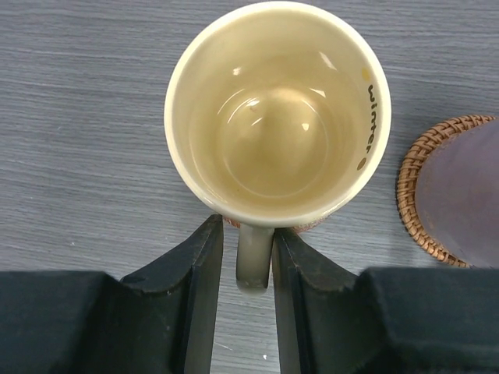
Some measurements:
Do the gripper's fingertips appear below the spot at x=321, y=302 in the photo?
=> No.
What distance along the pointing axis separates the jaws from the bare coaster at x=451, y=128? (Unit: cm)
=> In the pointing direction, the distance still to close between the jaws and the bare coaster at x=451, y=128 is 7 centimetres.
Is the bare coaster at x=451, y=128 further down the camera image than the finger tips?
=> No.
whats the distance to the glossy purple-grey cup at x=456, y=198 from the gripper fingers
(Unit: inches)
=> The glossy purple-grey cup at x=456, y=198 sits 4 inches from the gripper's fingertips.
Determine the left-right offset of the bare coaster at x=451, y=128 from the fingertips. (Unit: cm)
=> The off-center distance of the bare coaster at x=451, y=128 from the gripper centerline is 13 centimetres right.
